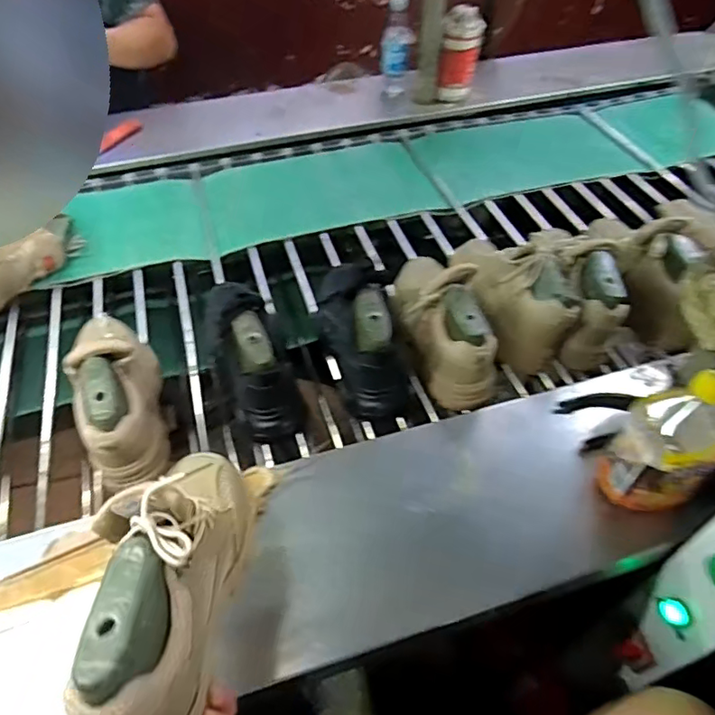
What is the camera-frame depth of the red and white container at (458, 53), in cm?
136.5
